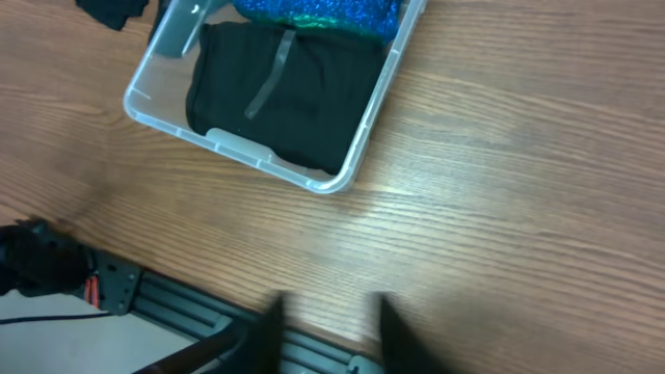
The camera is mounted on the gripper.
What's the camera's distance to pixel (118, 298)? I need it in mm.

459 mm

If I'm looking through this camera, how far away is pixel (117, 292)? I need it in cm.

46.1 cm

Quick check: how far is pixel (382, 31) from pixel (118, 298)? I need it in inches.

19.4 in

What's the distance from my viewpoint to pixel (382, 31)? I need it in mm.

396 mm

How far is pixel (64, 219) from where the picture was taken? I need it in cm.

52.9 cm

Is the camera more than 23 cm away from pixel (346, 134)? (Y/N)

Y

